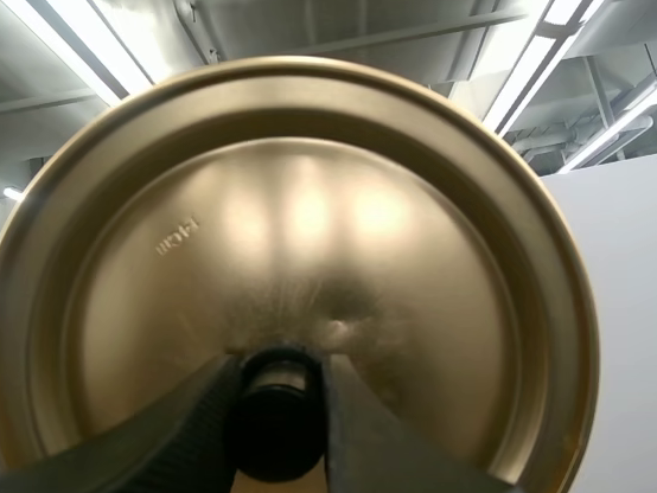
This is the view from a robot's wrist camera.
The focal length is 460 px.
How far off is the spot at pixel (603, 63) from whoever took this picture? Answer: Around 292.9 centimetres.
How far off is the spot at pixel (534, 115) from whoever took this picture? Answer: Around 343.1 centimetres.
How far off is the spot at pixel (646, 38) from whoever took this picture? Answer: Around 246.6 centimetres.
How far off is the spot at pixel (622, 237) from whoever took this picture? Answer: Around 42.3 centimetres.
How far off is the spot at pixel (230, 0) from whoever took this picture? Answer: Around 191.5 centimetres.
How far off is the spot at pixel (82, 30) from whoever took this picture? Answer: Around 130.6 centimetres.
